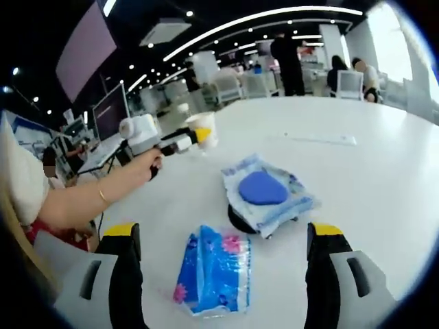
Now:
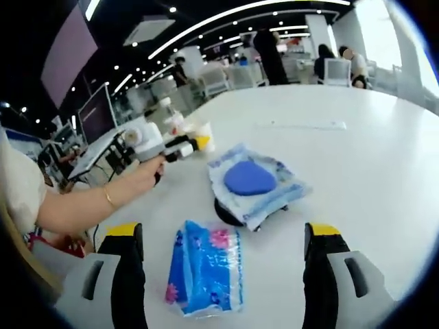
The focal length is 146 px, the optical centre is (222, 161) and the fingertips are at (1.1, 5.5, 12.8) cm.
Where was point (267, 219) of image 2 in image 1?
[279, 229]
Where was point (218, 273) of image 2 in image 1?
[227, 276]
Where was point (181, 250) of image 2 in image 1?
[194, 253]
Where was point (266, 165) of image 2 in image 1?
[279, 177]
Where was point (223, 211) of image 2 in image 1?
[237, 218]
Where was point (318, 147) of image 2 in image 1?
[328, 162]
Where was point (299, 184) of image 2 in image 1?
[309, 197]
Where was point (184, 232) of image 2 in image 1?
[199, 235]
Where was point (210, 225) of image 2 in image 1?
[223, 230]
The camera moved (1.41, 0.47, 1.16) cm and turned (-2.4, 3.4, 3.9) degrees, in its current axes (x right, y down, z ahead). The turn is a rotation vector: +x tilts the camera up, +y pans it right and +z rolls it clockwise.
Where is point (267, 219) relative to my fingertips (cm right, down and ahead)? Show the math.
Same point in image 1: (279, 229)
Lens distortion: too large to triangulate
Estimated depth ≈ 19.6 cm
Right of the camera ≈ 6.7 cm
Down from the camera ≈ 8.6 cm
From the fingertips = (right, down, depth) − fingertips = (6.7, 8.6, 19.6) − (1.1, 5.5, 12.8) = (5.6, 3.1, 6.8) cm
Between the fingers? no
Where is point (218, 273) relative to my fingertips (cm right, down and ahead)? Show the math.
Same point in image 1: (227, 276)
Lens distortion: too large to triangulate
Estimated depth ≈ 14.7 cm
Right of the camera ≈ -0.5 cm
Down from the camera ≈ 14.3 cm
From the fingertips = (right, down, depth) − fingertips = (-0.5, 14.3, 14.7) − (1.1, 5.5, 12.8) = (-1.6, 8.8, 1.9) cm
Between the fingers? no
